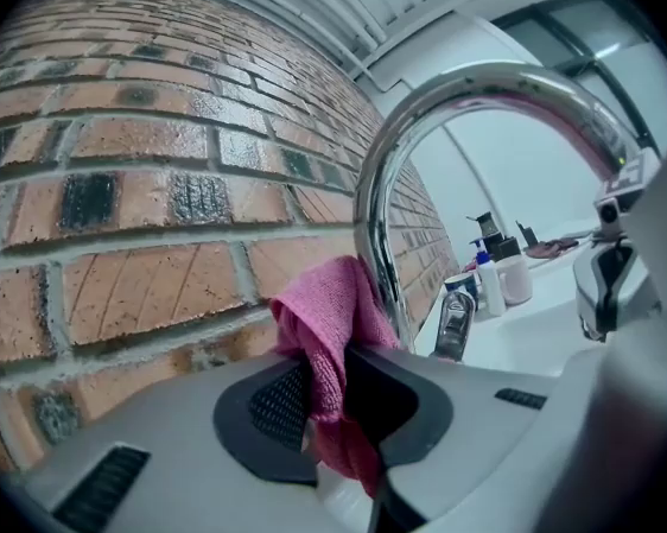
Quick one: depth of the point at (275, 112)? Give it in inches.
about 7.9 inches
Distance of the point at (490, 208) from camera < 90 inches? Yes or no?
yes
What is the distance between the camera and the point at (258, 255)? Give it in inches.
about 5.2 inches
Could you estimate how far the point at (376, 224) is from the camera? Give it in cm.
about 10.0 centimeters
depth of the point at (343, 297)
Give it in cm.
about 10.5 centimeters
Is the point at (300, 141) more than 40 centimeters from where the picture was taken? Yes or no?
no
